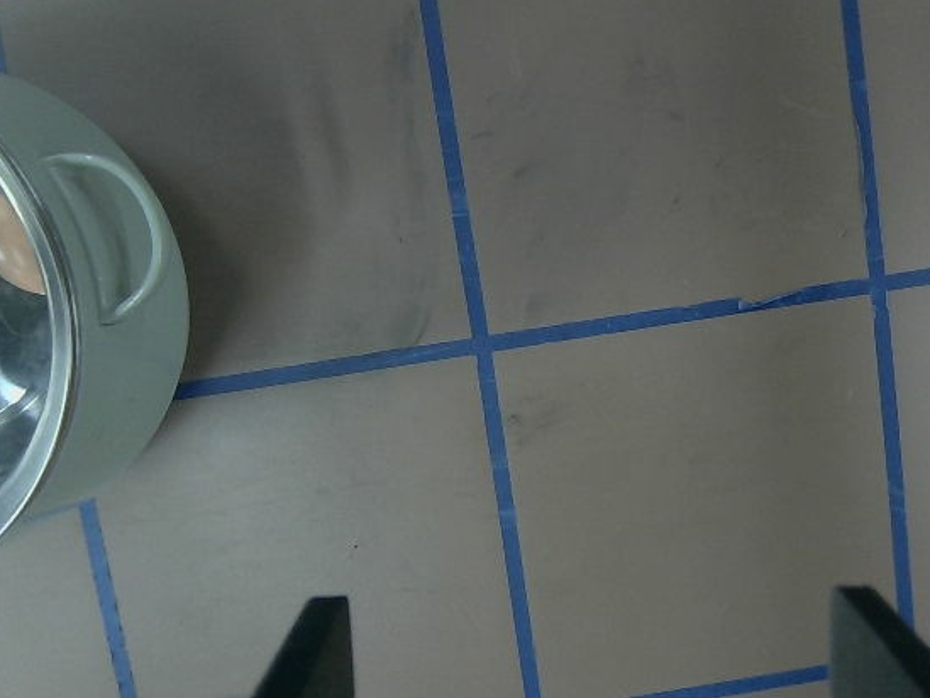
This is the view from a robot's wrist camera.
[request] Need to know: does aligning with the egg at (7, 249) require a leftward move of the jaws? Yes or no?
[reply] Yes
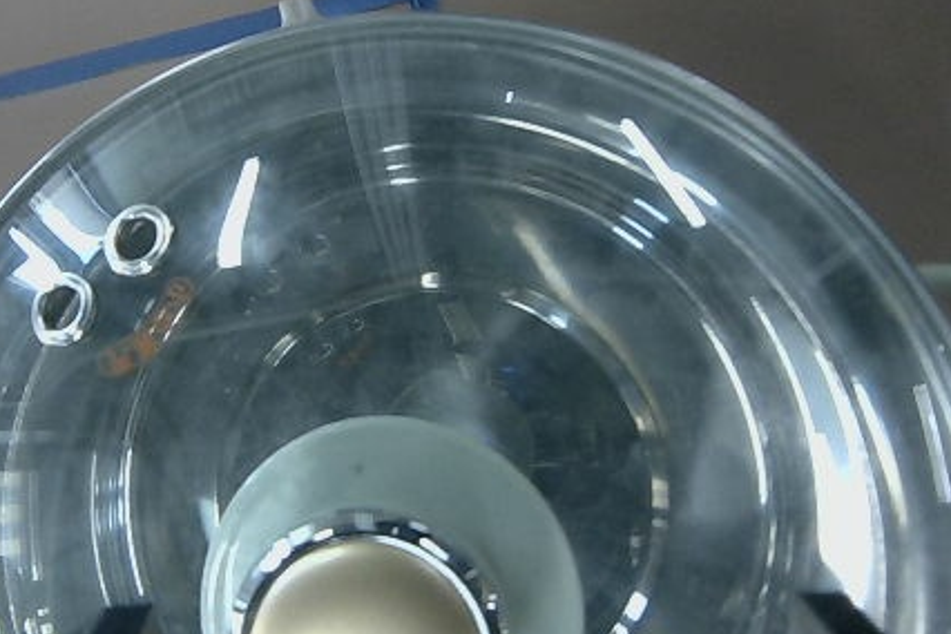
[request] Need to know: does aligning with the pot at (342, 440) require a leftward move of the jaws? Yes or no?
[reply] Yes
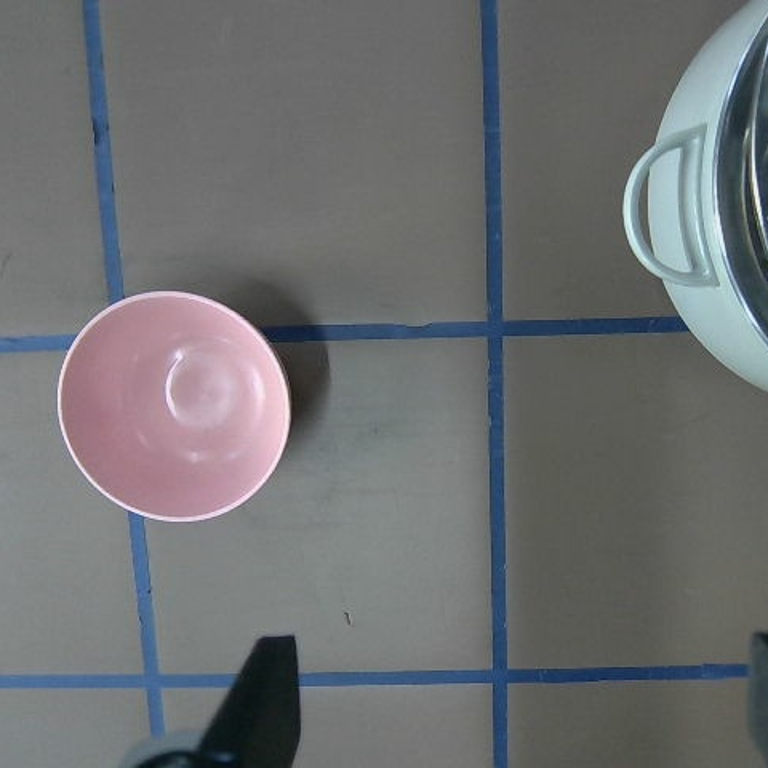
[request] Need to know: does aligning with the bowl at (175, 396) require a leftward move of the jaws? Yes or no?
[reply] Yes
